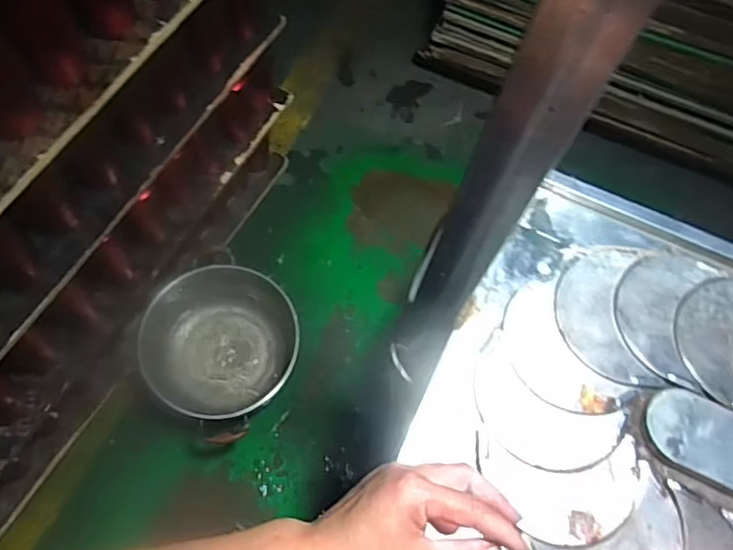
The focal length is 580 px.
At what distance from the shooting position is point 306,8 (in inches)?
66.09

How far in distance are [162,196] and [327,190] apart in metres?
0.644

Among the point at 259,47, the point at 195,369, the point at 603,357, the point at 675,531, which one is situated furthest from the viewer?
the point at 195,369

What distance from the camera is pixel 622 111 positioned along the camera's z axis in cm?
159.7

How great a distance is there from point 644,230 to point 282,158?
0.927 meters

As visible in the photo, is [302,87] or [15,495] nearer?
[15,495]

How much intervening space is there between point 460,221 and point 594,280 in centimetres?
31.8

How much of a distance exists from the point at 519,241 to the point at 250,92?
73.2 cm

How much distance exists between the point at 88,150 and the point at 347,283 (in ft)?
2.491

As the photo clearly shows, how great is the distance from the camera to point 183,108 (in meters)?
0.986

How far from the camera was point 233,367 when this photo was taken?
1.245 metres

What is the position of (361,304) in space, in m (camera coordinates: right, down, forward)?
(-0.015, 0.074, 1.441)

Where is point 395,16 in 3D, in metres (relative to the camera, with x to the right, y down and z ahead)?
(0.082, -0.738, 1.668)

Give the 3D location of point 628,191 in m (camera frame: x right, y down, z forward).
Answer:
(0.736, -0.235, 1.699)

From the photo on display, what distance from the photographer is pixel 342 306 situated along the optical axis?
1.417m

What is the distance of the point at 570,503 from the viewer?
65.4cm

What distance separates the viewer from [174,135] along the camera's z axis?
0.984 m

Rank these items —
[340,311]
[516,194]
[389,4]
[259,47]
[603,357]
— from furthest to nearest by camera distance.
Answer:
[389,4], [340,311], [259,47], [603,357], [516,194]

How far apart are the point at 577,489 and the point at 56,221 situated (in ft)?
2.597

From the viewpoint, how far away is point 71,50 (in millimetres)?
714

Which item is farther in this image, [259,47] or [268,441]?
[268,441]

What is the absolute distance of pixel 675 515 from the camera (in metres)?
0.652

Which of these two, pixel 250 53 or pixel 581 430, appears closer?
pixel 581 430
